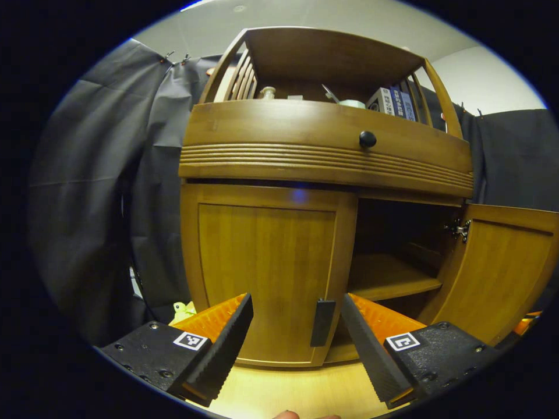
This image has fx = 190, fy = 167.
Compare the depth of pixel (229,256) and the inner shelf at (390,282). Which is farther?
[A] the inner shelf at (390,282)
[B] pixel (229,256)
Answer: A
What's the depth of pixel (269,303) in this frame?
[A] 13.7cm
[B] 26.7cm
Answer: B
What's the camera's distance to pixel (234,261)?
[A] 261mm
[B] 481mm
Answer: A
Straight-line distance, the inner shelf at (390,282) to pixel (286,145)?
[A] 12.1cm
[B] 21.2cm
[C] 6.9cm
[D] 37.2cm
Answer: D
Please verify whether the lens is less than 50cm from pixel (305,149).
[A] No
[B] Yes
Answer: B
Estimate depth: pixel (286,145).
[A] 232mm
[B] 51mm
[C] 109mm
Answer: A
